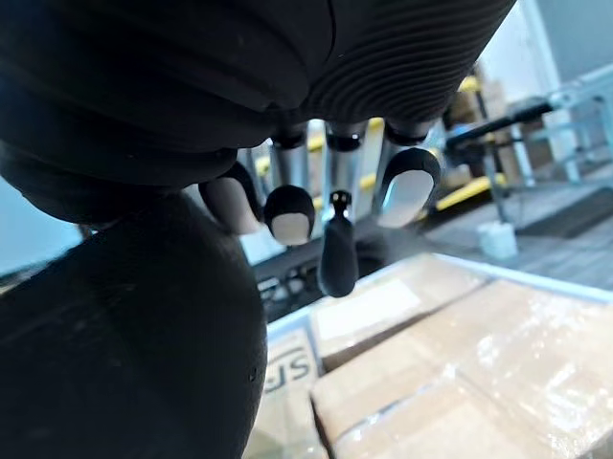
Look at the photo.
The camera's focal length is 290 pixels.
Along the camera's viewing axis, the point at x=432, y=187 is 10 centimeters out.
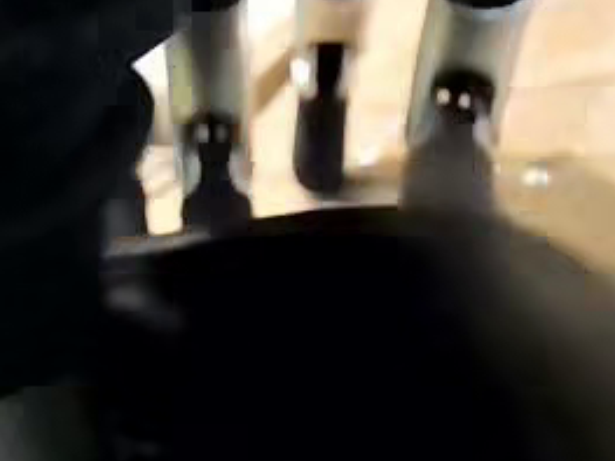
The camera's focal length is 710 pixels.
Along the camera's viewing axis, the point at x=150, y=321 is 7 centimeters out.
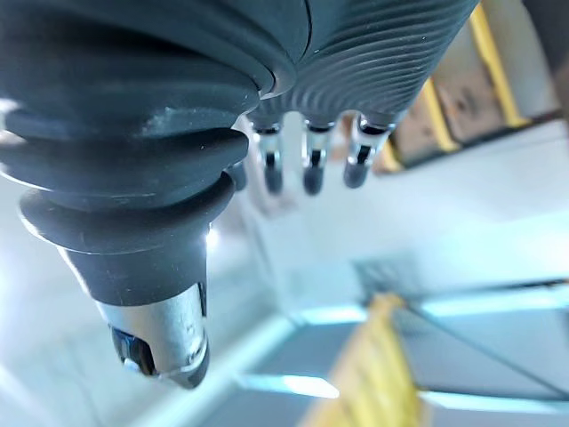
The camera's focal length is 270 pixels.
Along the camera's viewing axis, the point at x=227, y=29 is 5 centimeters out.
